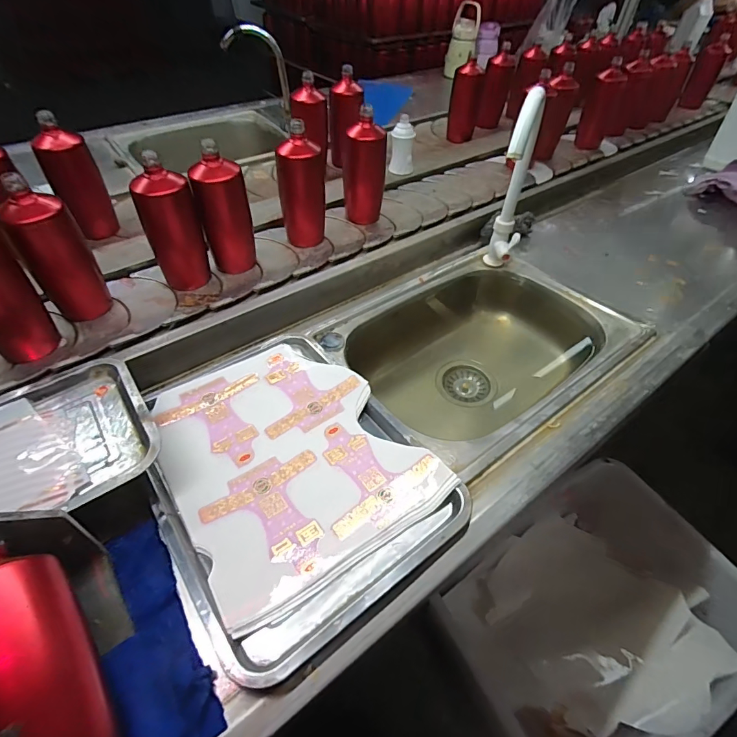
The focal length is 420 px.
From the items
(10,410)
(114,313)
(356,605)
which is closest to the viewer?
(356,605)

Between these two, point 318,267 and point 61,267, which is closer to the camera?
point 61,267

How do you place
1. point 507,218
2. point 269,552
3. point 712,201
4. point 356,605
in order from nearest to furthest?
point 356,605
point 269,552
point 507,218
point 712,201

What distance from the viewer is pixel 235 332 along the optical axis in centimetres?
69.3

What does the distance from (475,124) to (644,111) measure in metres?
0.572

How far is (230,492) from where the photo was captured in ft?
1.576

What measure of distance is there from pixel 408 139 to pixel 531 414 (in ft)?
2.405

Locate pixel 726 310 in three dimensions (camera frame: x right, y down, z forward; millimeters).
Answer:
(617, -100, 730)

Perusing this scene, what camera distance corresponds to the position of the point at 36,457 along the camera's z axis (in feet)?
1.522

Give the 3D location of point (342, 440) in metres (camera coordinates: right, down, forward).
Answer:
(-0.033, 0.090, 0.526)

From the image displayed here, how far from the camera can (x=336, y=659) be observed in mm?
367

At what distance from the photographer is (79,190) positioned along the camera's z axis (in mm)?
757

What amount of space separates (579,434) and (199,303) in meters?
0.595

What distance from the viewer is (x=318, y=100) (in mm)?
927

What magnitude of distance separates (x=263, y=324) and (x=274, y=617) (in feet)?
1.492

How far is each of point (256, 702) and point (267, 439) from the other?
0.263 m

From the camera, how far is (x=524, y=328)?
0.811 m

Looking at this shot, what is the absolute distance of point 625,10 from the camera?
1782mm

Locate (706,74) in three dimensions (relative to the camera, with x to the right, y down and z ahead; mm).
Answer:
(1195, -1040, 1494)

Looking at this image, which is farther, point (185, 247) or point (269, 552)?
point (185, 247)

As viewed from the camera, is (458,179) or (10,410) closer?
(10,410)

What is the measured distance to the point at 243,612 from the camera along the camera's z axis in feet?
1.285

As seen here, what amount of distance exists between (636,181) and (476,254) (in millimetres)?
661
